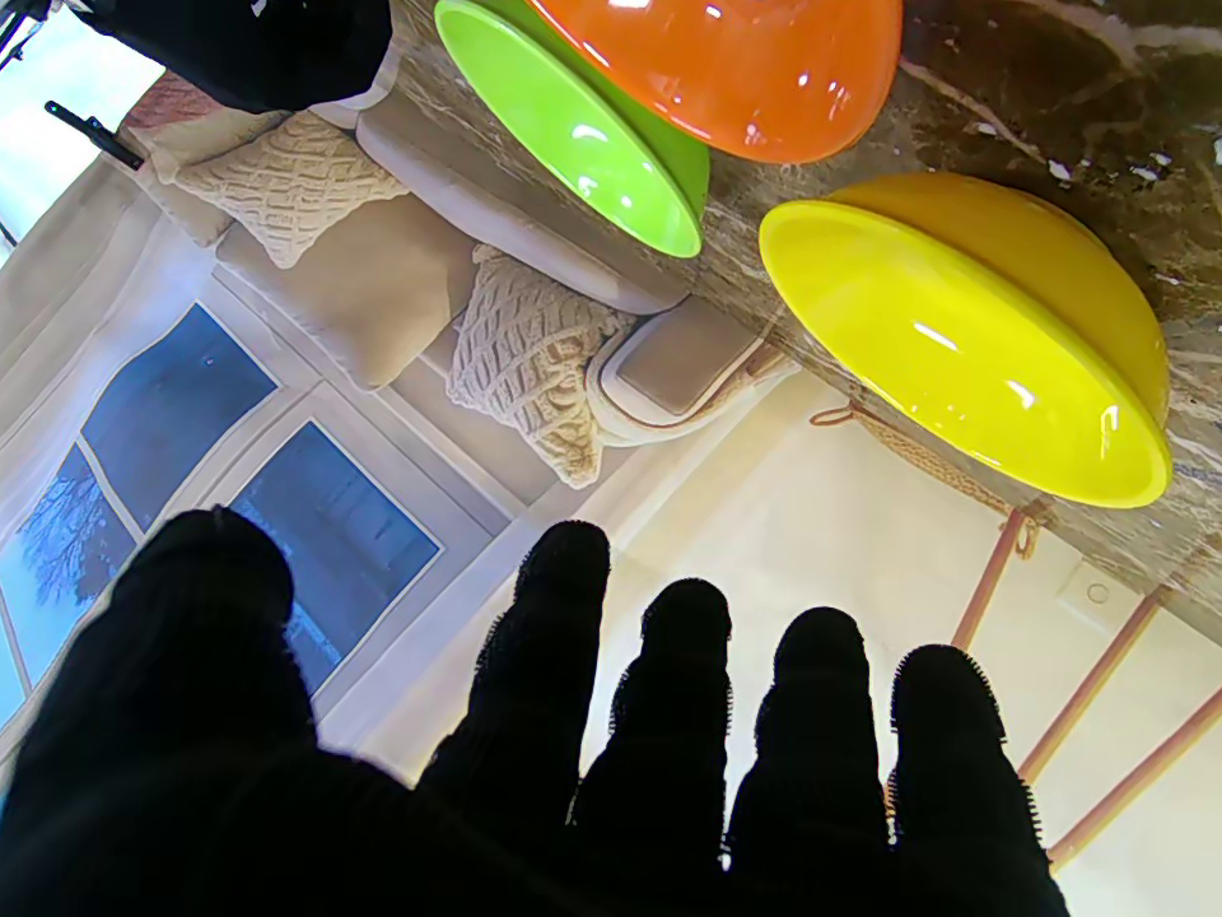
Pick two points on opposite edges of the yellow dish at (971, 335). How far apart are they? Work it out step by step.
Actual span ~ 10.6 cm
Edge pixels: (815, 201), (1162, 433)
Span in pixels = sqrt((1162 - 815)**2 + (433 - 201)**2) = 417 px
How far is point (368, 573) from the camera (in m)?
0.613
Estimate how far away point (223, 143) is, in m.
0.864
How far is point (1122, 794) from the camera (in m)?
0.445
